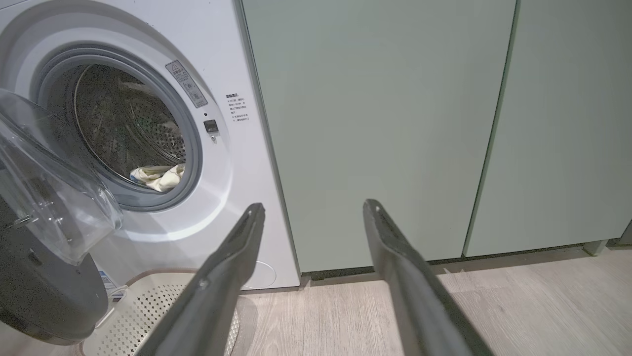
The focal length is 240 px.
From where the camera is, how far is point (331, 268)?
627 mm

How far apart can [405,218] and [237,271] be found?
53.1 centimetres

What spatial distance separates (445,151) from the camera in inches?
18.55

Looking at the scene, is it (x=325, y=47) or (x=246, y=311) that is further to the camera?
(x=246, y=311)

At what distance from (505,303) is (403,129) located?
52.2 cm

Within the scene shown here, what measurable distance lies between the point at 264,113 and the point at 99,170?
17.94 inches

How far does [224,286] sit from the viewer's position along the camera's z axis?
0.068 meters

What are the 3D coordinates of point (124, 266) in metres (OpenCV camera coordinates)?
(-0.498, 0.235, 0.620)

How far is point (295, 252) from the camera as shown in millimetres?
611

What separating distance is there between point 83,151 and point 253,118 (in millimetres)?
444

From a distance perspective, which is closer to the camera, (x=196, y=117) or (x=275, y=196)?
(x=196, y=117)

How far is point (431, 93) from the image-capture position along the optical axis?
1.371 feet

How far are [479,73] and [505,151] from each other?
176mm

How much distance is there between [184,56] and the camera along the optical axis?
0.380 metres

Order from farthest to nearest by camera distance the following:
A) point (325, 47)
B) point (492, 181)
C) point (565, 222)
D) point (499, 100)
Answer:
point (565, 222)
point (492, 181)
point (499, 100)
point (325, 47)

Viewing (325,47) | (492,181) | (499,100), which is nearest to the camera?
(325,47)

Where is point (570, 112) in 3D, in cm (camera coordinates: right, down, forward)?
(49.7, -12.7, 44.0)

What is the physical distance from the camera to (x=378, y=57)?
38.8 centimetres

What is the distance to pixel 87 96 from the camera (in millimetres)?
541

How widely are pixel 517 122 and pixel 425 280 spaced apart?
54.1 cm

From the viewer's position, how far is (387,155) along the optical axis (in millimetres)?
472

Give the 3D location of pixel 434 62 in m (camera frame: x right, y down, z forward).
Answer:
(0.201, -0.193, 0.394)

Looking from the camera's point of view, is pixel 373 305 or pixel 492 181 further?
pixel 373 305
